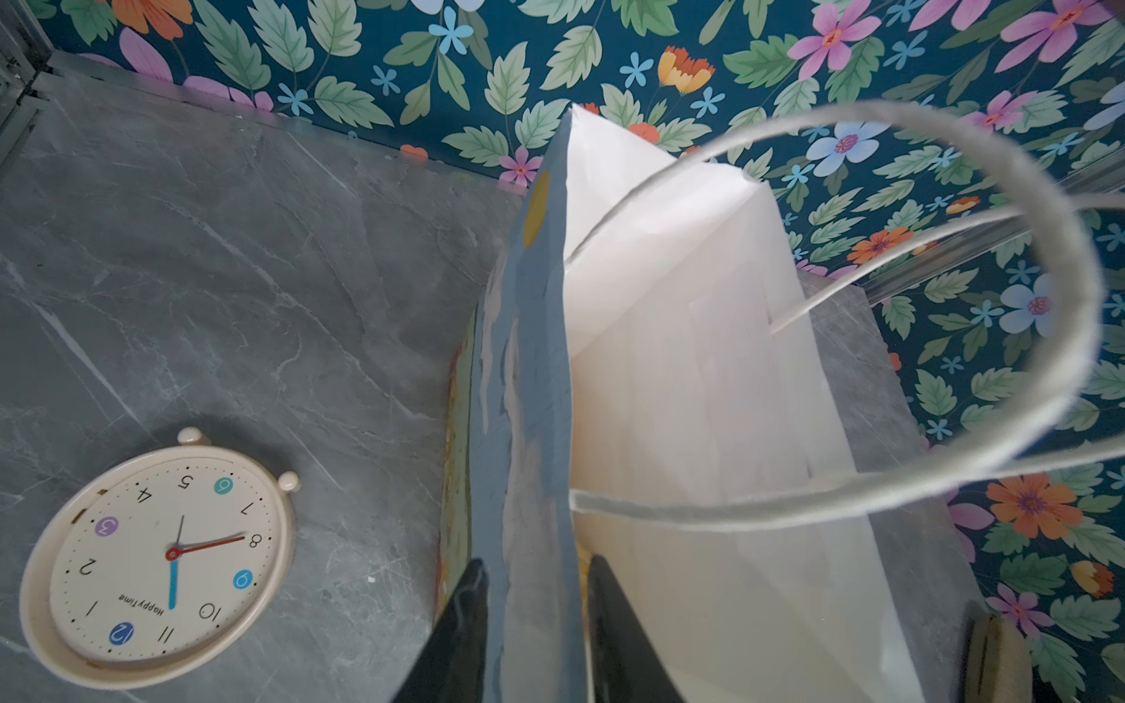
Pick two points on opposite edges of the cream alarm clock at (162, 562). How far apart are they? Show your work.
Actual span ≈ 12.5 cm
Opposite edges: (94, 480), (231, 644)
Apparent span = √((231 - 94)² + (644 - 480)²) = 214 px
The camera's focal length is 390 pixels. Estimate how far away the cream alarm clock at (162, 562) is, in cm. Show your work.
Depth = focal length × actual span / apparent span = 390 × 12.5 / 214 = 22.8 cm
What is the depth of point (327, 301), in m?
0.361
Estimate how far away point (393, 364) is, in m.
0.363
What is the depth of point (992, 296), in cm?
61.8
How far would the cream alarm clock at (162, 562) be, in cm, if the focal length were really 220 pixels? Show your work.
Depth = focal length × actual span / apparent span = 220 × 12.5 / 214 = 12.9 cm
